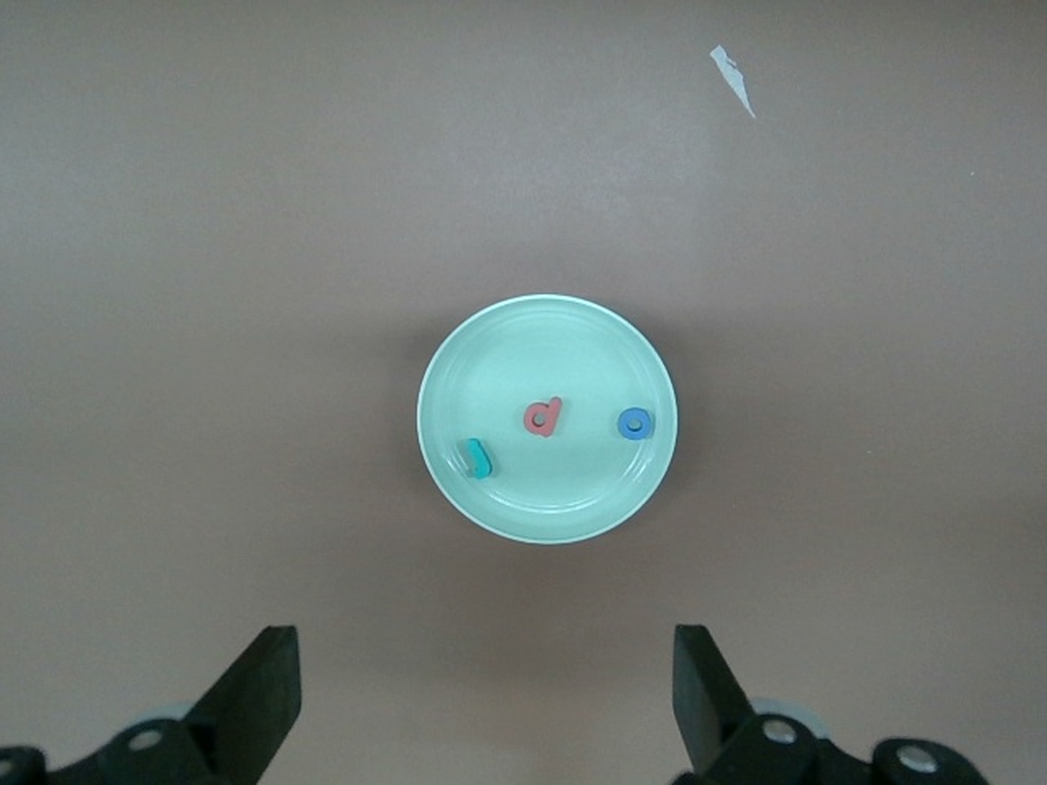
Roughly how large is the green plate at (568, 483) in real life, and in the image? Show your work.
Actual size ~ 19.7 cm
Edges: (417, 419), (676, 419)
Size in the image = 676 - 417 = 259 px
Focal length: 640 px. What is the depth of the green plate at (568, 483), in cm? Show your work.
Distance = focal length * actual size / size in the image = 640 * 19.7 / 259 = 48.7 cm
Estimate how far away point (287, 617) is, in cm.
56.3
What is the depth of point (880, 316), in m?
0.471
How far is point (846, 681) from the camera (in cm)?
54.0
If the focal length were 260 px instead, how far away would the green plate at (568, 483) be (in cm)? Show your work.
Distance = focal length * actual size / size in the image = 260 * 19.7 / 259 = 19.8 cm
